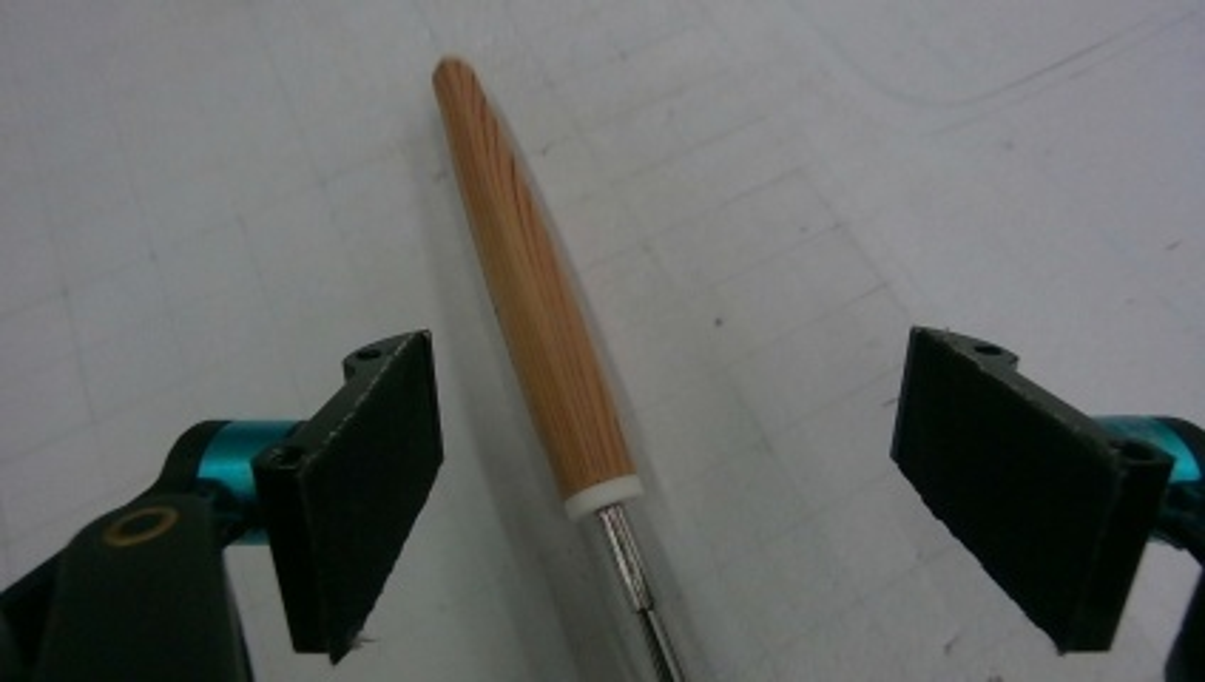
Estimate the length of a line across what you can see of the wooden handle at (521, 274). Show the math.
True size ≈ 1.5 cm
Edge pixels: (491, 285), (555, 262)
Apparent size = sqrt((555 - 491)^2 + (285 - 262)^2) = 68 px
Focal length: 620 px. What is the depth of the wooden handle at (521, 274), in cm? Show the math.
Distance from the camera = focal length * true size / apparent size = 620 * 1.5 / 68 = 13.7 cm
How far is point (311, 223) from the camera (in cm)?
16.5
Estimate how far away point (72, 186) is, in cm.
17.1
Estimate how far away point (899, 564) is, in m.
0.13
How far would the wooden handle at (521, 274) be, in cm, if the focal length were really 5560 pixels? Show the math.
Distance from the camera = focal length * true size / apparent size = 5560 * 1.5 / 68 = 122.6 cm
